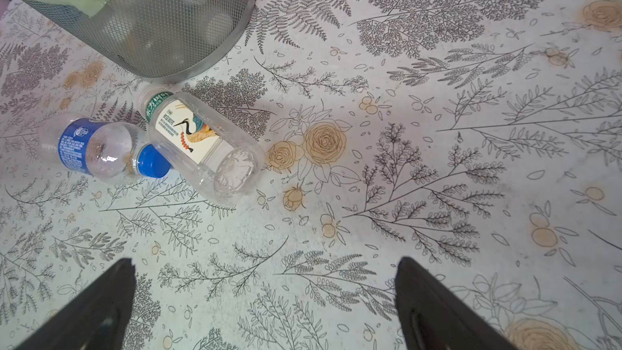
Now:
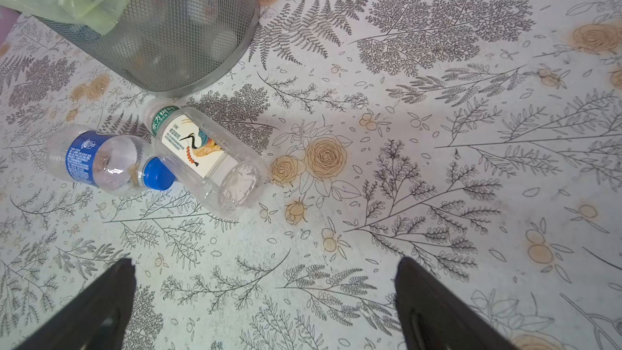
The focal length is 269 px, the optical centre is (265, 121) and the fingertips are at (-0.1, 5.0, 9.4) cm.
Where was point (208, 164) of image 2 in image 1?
[203, 150]
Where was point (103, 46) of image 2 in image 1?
[92, 29]
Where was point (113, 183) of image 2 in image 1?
[107, 172]
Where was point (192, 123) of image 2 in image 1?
[186, 109]
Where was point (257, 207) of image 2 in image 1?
[254, 194]
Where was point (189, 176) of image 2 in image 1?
[185, 163]
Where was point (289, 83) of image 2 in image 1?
[287, 67]
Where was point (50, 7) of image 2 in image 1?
out of view
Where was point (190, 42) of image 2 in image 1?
[184, 25]
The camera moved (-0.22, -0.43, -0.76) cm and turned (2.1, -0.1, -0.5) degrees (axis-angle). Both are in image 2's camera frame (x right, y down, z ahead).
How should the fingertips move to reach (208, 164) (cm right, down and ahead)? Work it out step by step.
Same point in image 1: (203, 150)
Lens distortion: small
Corrected for the turn = (203, 150) rotated by (-2.1, 0.1, 0.5) degrees = (203, 159)
Disparity in x = 203 − 208 = -5 px, too small to triangulate
Depth ≈ 21.4 cm
Right of the camera ≈ -4.5 cm
Down from the camera ≈ 3.2 cm
Offset = (right, down, depth) − fingertips = (-4.5, 3.2, 21.4) − (-0.1, 5.0, 9.4) = (-4.4, -1.8, 12.0) cm
Between the fingers? no
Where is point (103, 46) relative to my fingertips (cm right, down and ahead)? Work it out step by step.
Same point in image 1: (92, 29)
Lens distortion: small
Corrected for the turn = (92, 29) rotated by (-2.1, 0.1, 0.5) degrees = (95, 38)
Disparity in x = 95 − 103 = -8 px, too small to triangulate
Depth ≈ 26.4 cm
Right of the camera ≈ -15.9 cm
Down from the camera ≈ -6.9 cm
Offset = (right, down, depth) − fingertips = (-15.9, -6.9, 26.4) − (-0.1, 5.0, 9.4) = (-15.8, -11.9, 17.0) cm
Between the fingers? no
